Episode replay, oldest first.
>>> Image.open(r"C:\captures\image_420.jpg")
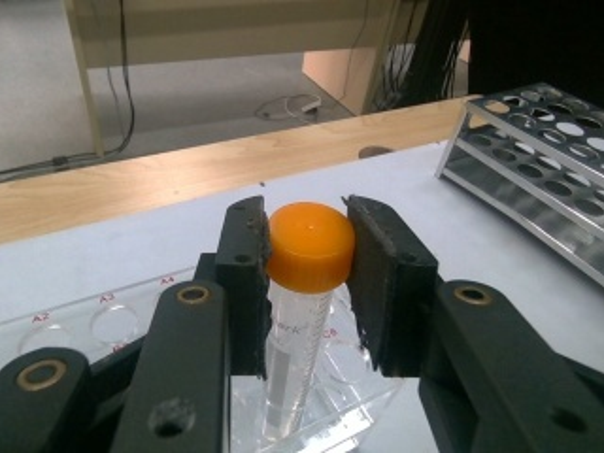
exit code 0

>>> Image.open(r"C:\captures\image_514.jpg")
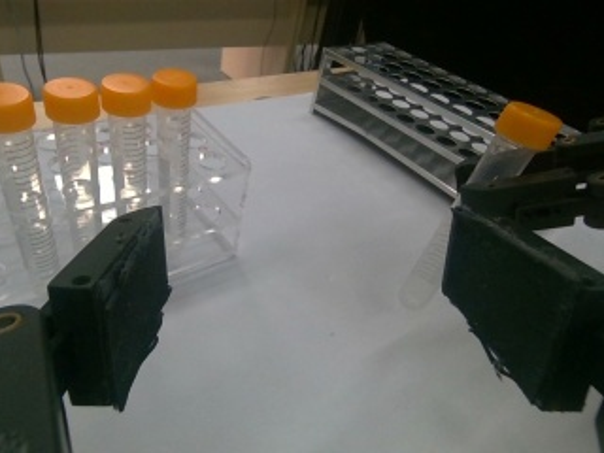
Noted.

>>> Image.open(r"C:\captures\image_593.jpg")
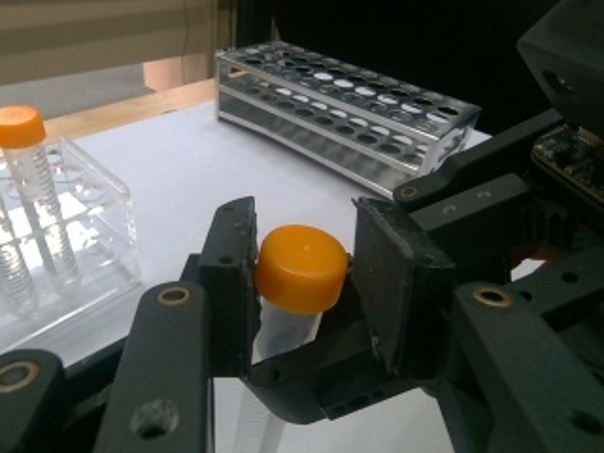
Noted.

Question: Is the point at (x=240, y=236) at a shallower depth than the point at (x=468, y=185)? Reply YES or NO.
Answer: YES

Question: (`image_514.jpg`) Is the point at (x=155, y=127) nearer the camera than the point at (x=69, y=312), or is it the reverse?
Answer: The point at (x=69, y=312) sits closer.

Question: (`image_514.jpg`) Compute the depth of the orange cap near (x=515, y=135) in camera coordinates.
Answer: It's about 16.4 centimeters away.

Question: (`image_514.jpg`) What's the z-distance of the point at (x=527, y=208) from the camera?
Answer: It's 16.8 centimeters away.

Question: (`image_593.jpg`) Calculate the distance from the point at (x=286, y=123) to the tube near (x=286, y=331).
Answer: My estimate is 34.2 centimeters.

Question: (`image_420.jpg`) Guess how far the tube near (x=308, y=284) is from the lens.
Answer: Estimated at 9.7 centimeters.

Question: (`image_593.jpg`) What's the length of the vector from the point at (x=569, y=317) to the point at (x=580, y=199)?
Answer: Best guess: 3.4 centimeters.

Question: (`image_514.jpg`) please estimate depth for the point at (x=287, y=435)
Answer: That's 19.3 centimeters.

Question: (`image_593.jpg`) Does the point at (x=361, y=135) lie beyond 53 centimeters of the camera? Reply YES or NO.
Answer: NO

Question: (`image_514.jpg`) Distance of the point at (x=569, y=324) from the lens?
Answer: That's 7.2 centimeters.

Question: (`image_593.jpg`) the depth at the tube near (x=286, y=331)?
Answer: Looks like 10.1 centimeters.

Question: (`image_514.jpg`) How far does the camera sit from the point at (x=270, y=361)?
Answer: Maybe 22.1 centimeters.

